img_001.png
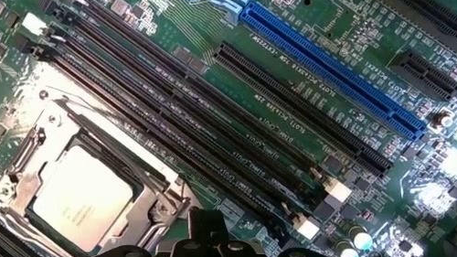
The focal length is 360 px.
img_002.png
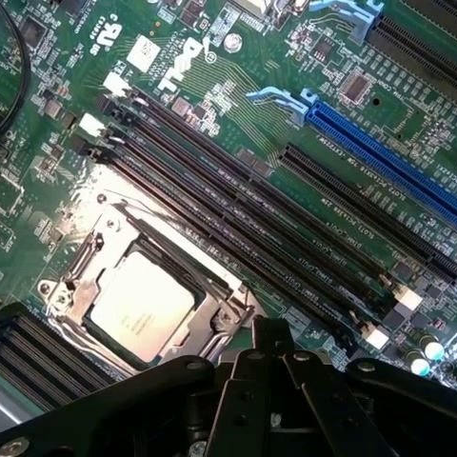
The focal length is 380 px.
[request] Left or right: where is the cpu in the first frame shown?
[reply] Left.
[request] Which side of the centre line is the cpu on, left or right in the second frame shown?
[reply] Left.
